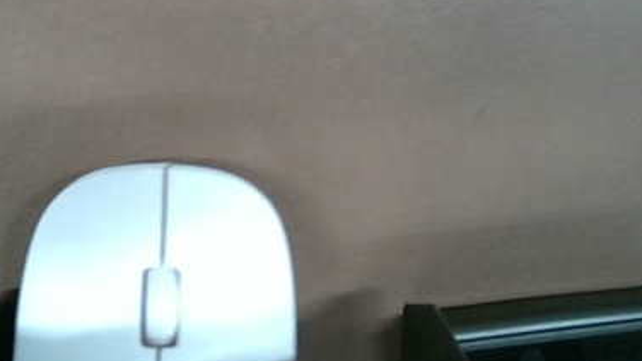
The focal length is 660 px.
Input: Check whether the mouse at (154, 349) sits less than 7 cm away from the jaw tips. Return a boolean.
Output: True
